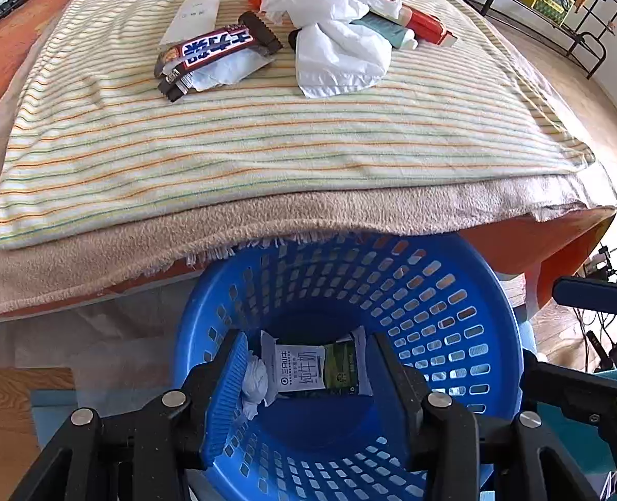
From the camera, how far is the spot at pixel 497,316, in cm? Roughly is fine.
23
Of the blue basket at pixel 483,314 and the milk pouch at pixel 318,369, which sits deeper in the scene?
milk pouch
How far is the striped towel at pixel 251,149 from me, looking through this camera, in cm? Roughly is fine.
16
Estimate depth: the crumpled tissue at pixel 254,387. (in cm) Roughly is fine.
35
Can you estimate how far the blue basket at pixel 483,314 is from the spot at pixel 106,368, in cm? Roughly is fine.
46
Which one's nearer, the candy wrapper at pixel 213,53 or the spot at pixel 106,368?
candy wrapper at pixel 213,53
